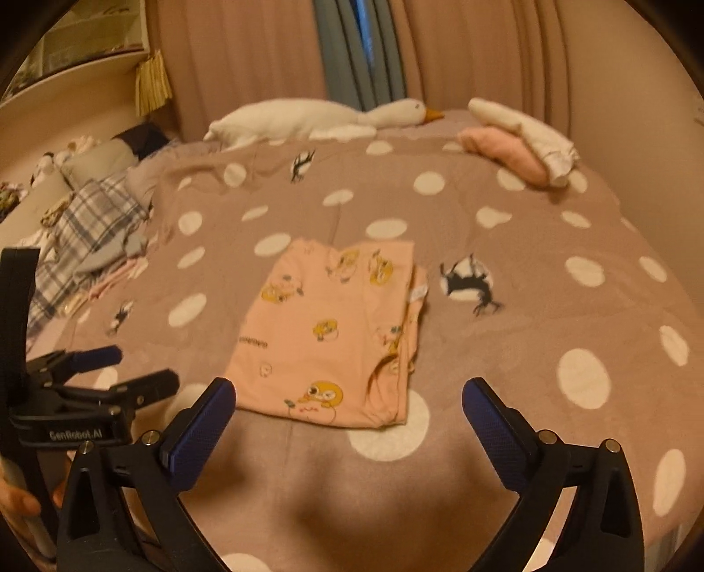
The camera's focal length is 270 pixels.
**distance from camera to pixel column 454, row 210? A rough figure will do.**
Roughly 443 millimetres.

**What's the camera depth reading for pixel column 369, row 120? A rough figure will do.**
827 millimetres.

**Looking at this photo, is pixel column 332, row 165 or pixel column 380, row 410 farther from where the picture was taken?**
I'd go with pixel column 332, row 165.

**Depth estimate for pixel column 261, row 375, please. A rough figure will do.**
Its depth is about 242 millimetres.

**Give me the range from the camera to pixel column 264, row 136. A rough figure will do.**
Estimated at 692 millimetres.

